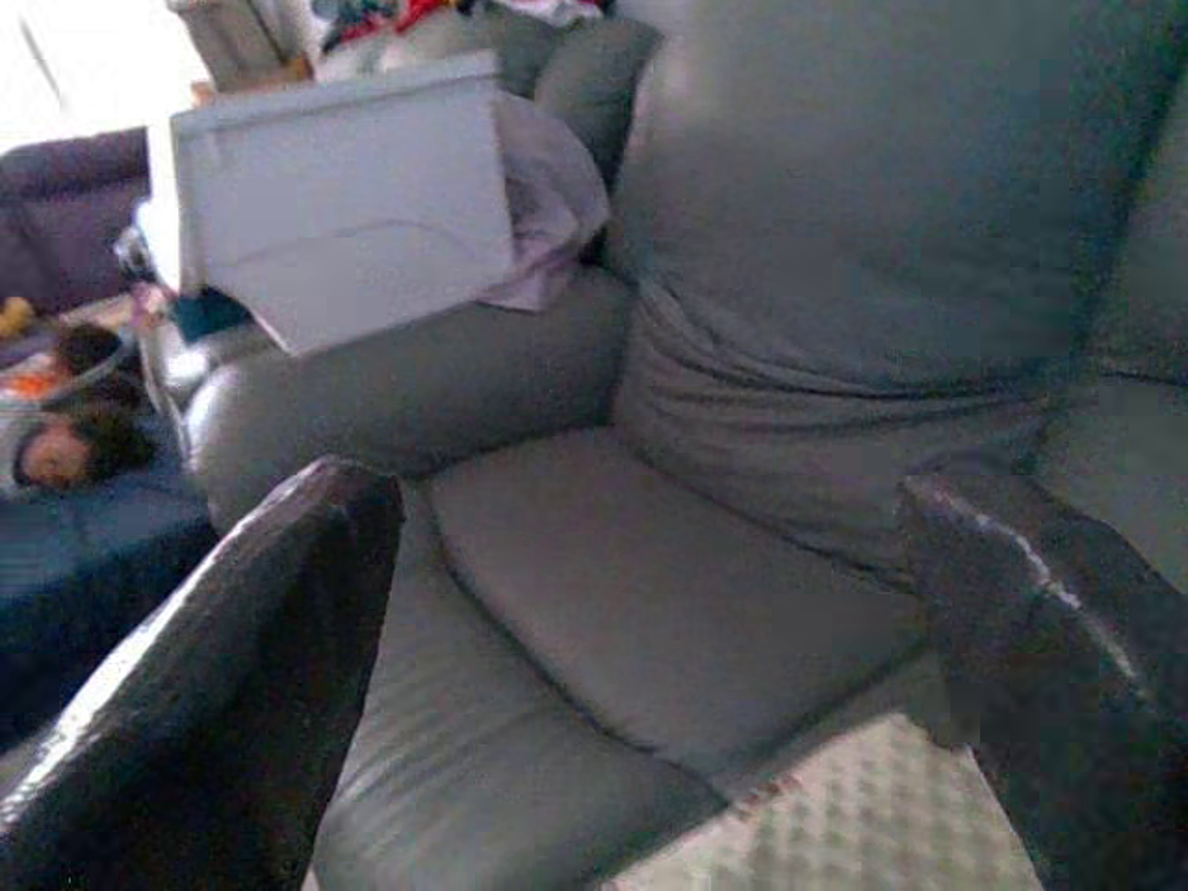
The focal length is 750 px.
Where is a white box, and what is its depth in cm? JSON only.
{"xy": [340, 205], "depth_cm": 83.3}
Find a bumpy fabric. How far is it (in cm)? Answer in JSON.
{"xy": [877, 199], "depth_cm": 61.5}
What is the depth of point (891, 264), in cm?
62.6
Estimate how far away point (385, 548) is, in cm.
9.6
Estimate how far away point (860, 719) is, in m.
0.556
